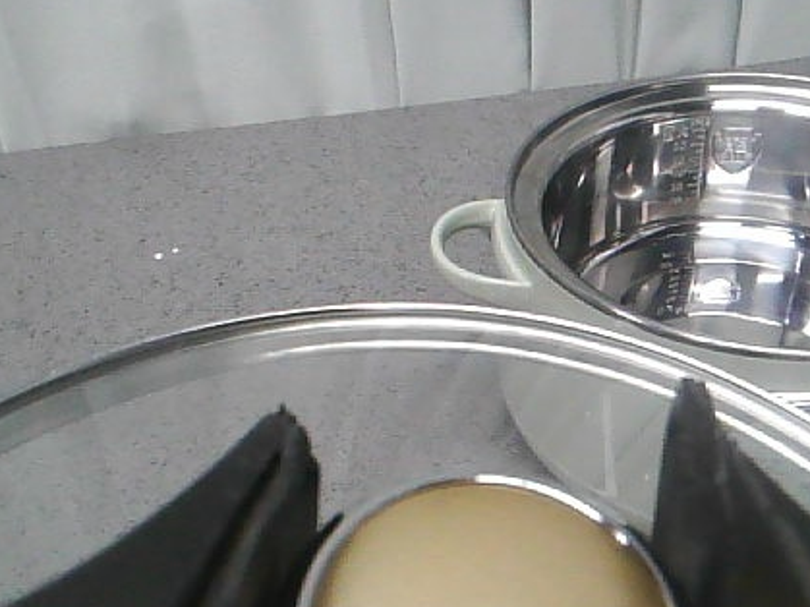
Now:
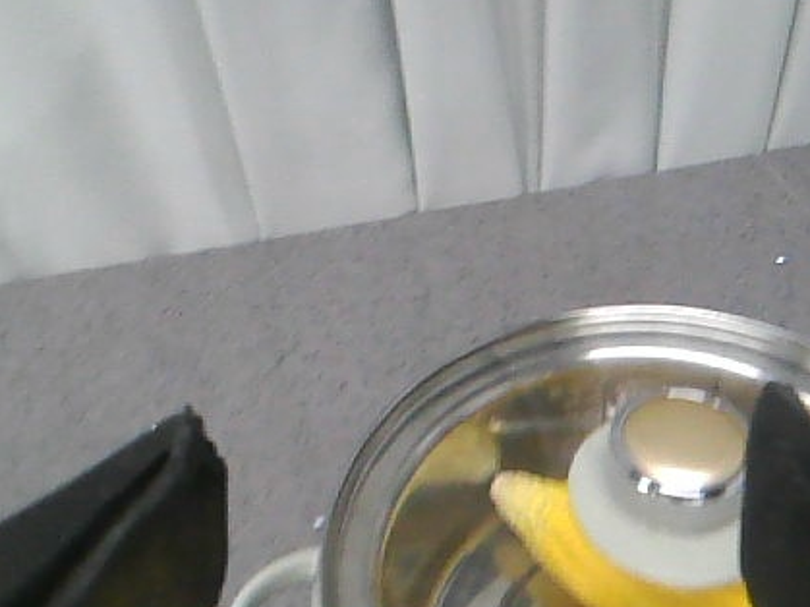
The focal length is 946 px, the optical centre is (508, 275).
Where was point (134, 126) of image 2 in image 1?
out of view
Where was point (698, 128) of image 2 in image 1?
[772, 28]
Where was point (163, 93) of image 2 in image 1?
out of view
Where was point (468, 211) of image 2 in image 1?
[572, 91]
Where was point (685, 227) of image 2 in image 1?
hidden
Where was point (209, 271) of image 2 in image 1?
[358, 126]
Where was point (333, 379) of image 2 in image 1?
[467, 193]
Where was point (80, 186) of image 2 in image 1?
[261, 45]
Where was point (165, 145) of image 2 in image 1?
[332, 12]
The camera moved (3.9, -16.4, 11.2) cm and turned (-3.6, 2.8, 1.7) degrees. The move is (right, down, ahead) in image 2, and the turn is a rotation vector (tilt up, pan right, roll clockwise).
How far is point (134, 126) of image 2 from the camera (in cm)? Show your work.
Match in image 1: out of view, so can't triangulate
Depth by eye ≈ 59.9 cm
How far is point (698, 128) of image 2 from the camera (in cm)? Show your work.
Match in image 1: (772, 28)
Lens distortion: small
Corrected for the turn = (772, 28) rotated by (3.6, -2.8, -1.7) degrees = (719, -40)
Shift in y = -40 − 128 = -168 px
Pixels from centre = -40 − 275 = -315 px
Depth = (focal length × move down − pixels from centre × move ahead) / shift = (946 × (-16.4) − (-315) × 11.2) / (-168) = (-15514.4 − (-3528)) / (-168) = -11986.4 / (-168) = 71.3 cm
